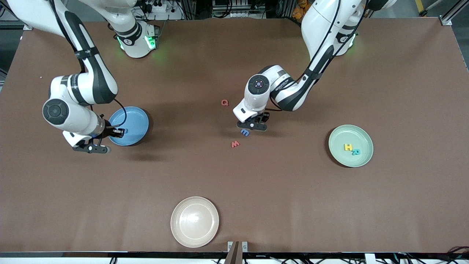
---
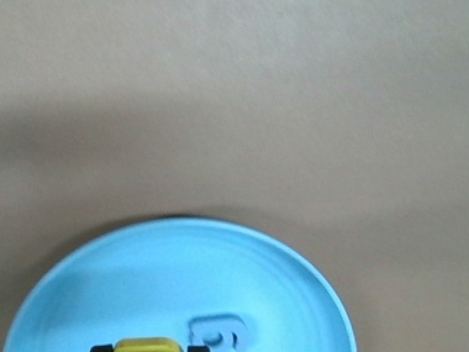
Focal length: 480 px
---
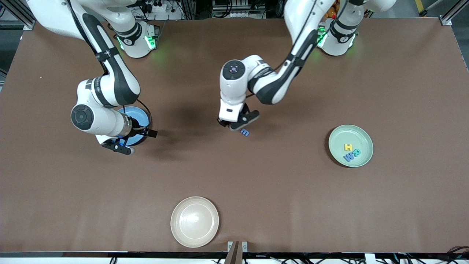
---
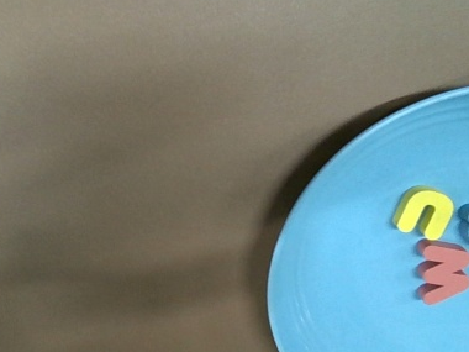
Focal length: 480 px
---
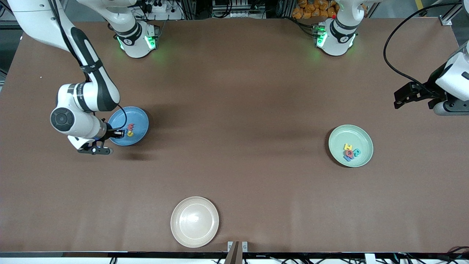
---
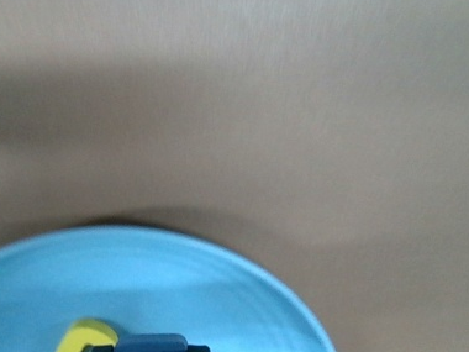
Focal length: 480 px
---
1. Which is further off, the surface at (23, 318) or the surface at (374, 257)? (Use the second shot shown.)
The surface at (374, 257) is deeper.
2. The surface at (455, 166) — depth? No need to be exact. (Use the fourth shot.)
Roughly 10 inches from the viewpoint.
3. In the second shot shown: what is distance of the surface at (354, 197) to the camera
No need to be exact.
Maybe 11 inches.
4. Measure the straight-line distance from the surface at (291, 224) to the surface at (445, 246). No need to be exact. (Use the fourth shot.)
approx 3 inches
